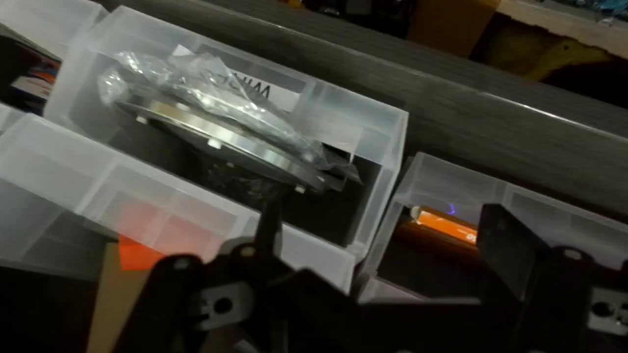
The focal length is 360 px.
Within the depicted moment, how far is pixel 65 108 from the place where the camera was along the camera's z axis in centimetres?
29.8

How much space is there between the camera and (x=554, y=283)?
0.307 feet

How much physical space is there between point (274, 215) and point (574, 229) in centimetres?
28.3

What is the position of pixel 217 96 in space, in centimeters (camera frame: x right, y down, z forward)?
(-6.5, -5.4, 24.2)

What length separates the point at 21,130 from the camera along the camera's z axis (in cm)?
26.5

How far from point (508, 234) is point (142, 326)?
12.6 centimetres

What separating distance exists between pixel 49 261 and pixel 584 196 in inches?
19.31

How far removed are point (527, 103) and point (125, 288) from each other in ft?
1.18

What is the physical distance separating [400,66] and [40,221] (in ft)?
1.09

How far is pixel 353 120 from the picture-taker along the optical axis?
28.6cm

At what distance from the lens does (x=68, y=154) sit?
0.26 m

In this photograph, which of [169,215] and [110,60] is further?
[110,60]

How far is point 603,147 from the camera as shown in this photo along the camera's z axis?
0.26 m

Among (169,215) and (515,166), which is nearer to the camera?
(169,215)

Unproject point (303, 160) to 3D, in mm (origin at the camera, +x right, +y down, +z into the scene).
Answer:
(-9, -13, 287)

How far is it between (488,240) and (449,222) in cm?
12.2

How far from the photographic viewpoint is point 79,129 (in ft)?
1.02

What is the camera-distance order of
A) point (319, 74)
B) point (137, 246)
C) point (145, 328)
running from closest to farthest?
point (145, 328) < point (137, 246) < point (319, 74)

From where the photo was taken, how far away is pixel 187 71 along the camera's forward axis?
0.24m

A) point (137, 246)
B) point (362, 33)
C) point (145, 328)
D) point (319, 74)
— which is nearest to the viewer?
point (145, 328)

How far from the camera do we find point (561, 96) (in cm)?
25.6

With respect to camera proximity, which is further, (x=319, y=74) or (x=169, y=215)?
(x=319, y=74)

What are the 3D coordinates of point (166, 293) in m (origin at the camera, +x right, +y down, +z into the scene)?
(-0.038, 0.031, 0.094)
